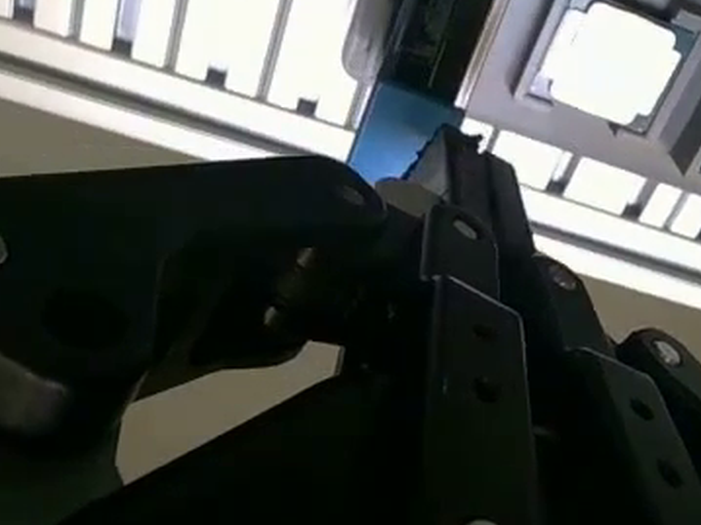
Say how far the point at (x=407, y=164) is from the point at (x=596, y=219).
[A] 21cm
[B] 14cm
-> A
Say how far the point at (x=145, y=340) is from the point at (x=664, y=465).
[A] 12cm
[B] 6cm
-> B
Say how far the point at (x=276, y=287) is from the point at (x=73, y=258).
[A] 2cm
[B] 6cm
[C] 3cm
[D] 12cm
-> C
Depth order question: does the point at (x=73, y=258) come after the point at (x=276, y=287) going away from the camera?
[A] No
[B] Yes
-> A
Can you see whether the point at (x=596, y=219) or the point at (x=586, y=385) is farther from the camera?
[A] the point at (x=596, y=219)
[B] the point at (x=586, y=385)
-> A
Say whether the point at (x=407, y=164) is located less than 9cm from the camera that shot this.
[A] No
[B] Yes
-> A
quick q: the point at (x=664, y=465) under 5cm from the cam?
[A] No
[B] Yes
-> A
